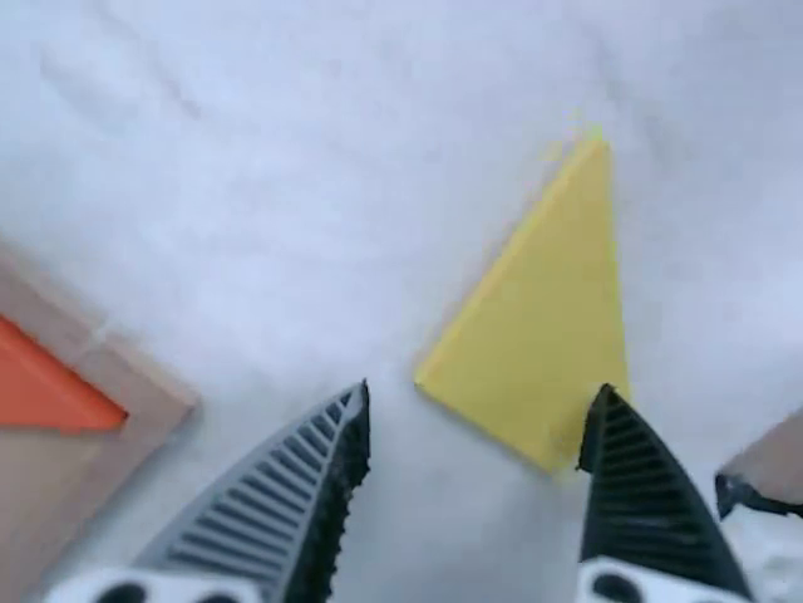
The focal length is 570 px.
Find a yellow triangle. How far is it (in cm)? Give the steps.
Position in the image: (522, 361)
Edge pixels: (500, 256), (624, 344)
Size in pixels = √((624 − 500)² + (344 − 256)²) = 152 px
True size ≈ 3.6 cm
Distance = focal length × true size / size in pixels = 570 × 3.6 / 152 = 13.5 cm
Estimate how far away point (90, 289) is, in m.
0.130
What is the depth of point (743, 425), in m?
0.139
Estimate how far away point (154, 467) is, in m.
0.141
